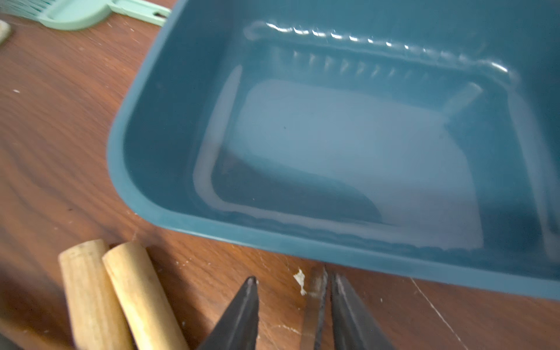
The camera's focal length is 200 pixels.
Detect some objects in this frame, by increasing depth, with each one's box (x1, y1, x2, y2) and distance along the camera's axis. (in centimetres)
- wooden stick: [59, 239, 133, 350], 11.9 cm
- wooden stick: [103, 242, 188, 350], 12.1 cm
- blue plastic bin: [108, 0, 560, 299], 19.1 cm

